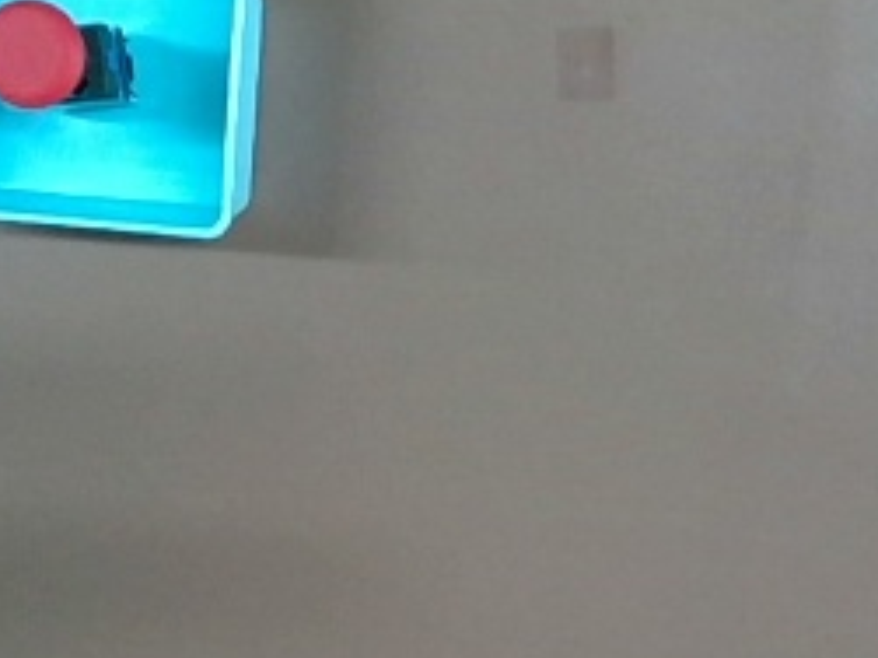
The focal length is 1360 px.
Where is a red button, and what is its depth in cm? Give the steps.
Pixel: (33, 57)
Opposite edges: (31, 1), (31, 106)
Apparent span = 106 - 1 = 105 px
True span ≈ 3.6 cm
Depth = focal length · true span / apparent span = 1360 · 3.6 / 105 = 46.6 cm
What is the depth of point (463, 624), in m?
0.59
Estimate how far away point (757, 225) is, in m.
0.57
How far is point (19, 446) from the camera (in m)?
0.58
